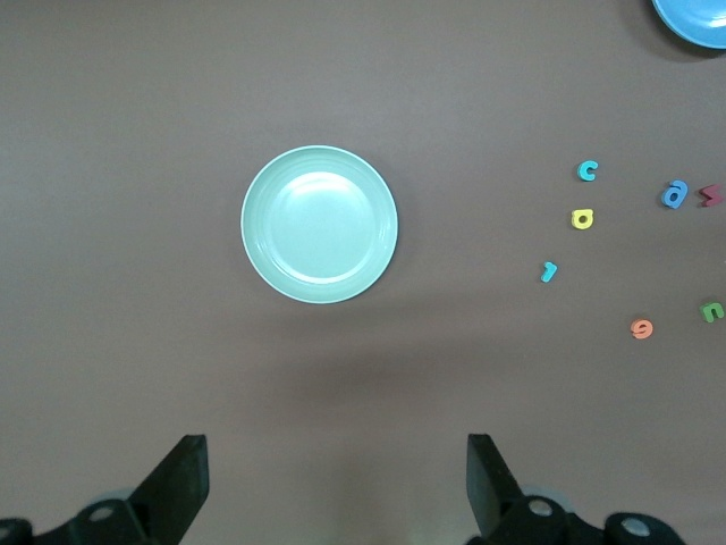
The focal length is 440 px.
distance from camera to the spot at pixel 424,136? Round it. It's 55 centimeters away.
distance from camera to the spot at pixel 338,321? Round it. It's 59 centimeters away.
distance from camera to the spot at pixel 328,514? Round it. It's 64 centimeters away.
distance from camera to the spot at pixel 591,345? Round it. It's 59 centimeters away.
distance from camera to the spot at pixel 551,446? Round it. It's 62 centimeters away.
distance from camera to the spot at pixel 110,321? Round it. It's 60 centimeters away.
